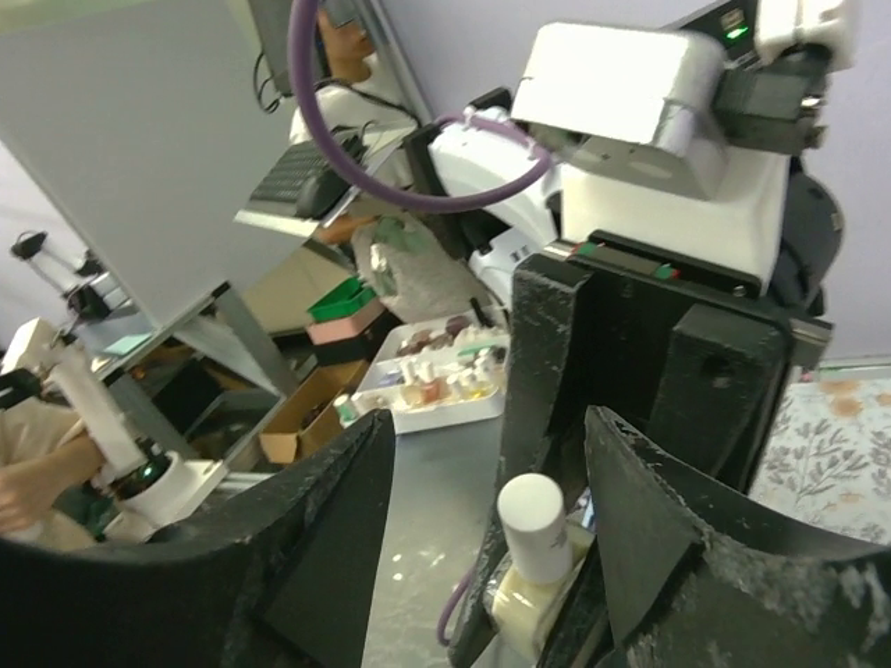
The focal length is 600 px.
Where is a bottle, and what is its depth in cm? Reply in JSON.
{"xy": [528, 585], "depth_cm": 16.2}
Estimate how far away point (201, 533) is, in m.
0.071
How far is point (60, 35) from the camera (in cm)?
186.7
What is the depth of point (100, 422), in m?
0.912
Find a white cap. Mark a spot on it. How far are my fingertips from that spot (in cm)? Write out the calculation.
Where the fingertips would meet: pixel (488, 415), depth ~ 14.9 cm
White cap: pixel (528, 497), depth ~ 14.4 cm
Forward = object depth - fingertip depth = 14.4 - 14.9 = -0.5 cm
Right of the fingertips ~ 1.0 cm
Down from the fingertips ~ 1.9 cm
Distance = sqrt(forward**2 + right**2 + down**2) = sqrt((-0.5)**2 + 1.0**2 + 1.9**2) = 2.2 cm
